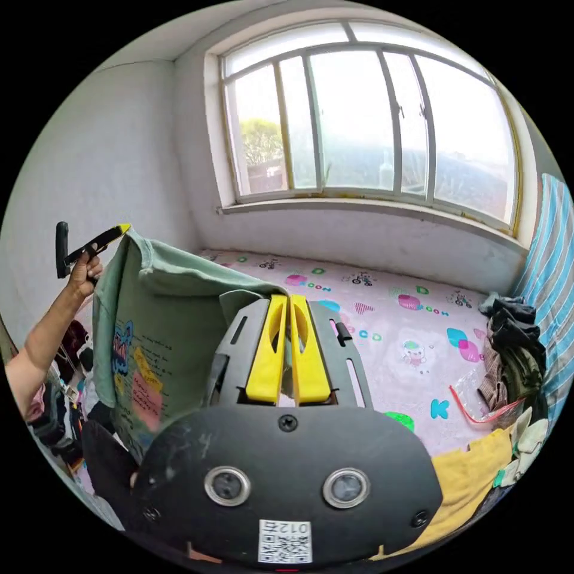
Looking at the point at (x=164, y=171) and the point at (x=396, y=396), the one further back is the point at (x=164, y=171).
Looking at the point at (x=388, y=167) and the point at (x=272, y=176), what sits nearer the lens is the point at (x=388, y=167).
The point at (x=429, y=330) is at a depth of 75.4 cm.
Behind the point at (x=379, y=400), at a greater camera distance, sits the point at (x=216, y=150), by 60.4 cm.
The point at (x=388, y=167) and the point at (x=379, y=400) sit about 150.2 cm from each other.
